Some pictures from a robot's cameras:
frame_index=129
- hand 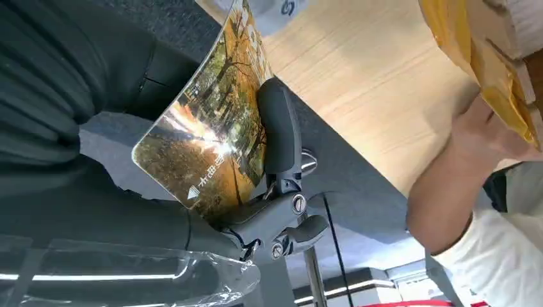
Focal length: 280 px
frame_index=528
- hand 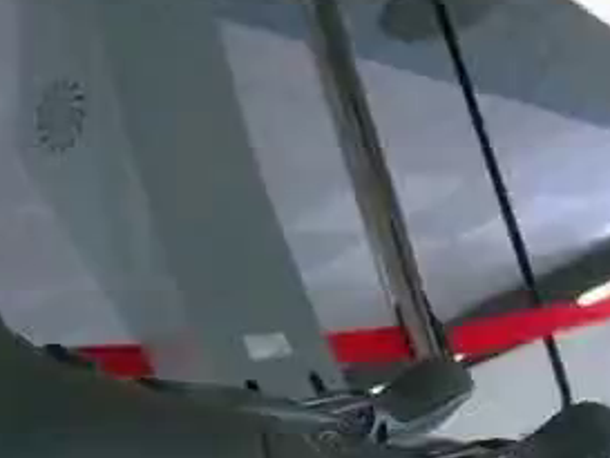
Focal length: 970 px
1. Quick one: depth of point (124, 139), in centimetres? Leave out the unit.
119.8
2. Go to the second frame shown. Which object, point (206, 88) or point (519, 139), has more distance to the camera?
point (519, 139)
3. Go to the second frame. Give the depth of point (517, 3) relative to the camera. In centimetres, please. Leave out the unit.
238.6
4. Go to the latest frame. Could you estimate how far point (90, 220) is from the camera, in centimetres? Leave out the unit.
122.4
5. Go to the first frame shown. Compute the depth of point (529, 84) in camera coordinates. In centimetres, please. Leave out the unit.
12.3
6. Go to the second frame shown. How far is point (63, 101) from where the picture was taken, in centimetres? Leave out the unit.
129.1
